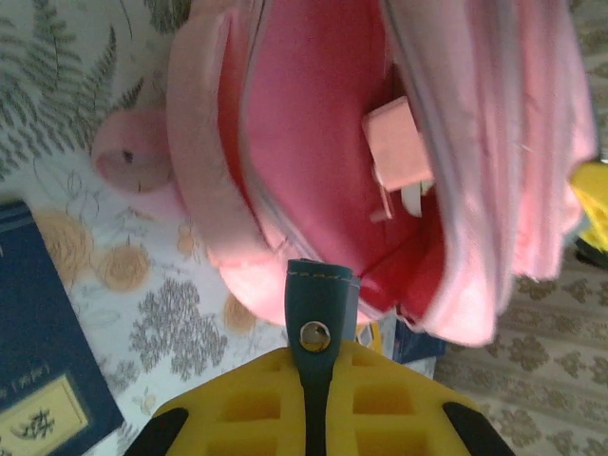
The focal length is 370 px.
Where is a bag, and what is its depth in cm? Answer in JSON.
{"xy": [503, 206], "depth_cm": 18.6}
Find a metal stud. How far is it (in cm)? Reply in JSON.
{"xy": [315, 337], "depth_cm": 8.1}
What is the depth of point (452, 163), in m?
0.17
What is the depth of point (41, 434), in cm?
17.4
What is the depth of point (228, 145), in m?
0.17
